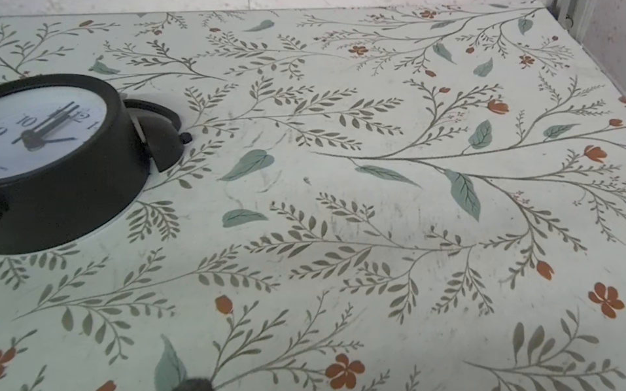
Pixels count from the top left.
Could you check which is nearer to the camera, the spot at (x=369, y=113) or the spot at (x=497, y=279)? The spot at (x=497, y=279) is closer to the camera.
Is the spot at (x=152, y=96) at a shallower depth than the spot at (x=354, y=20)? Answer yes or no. Yes
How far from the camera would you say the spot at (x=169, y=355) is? I'd say 21.0 cm.
